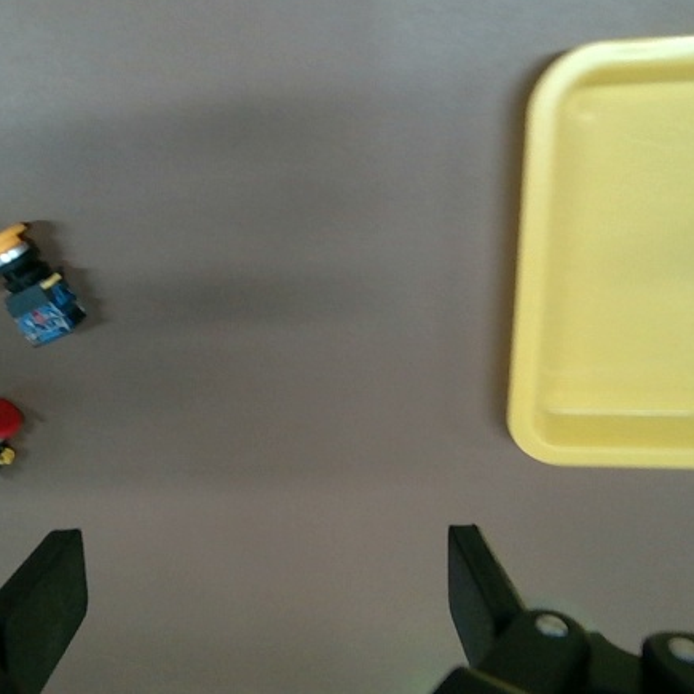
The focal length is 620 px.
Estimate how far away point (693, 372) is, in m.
0.41
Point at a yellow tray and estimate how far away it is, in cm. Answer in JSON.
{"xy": [664, 318], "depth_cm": 39.5}
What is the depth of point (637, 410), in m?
0.42
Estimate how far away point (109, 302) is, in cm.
43.9
